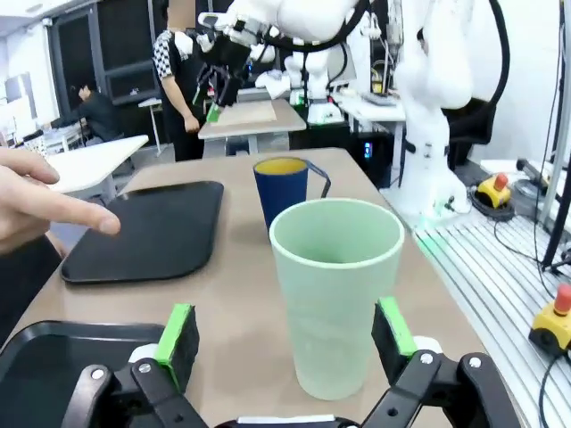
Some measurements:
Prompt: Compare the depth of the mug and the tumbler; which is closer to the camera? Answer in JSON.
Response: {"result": "tumbler"}

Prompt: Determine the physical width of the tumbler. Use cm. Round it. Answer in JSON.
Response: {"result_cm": 7}

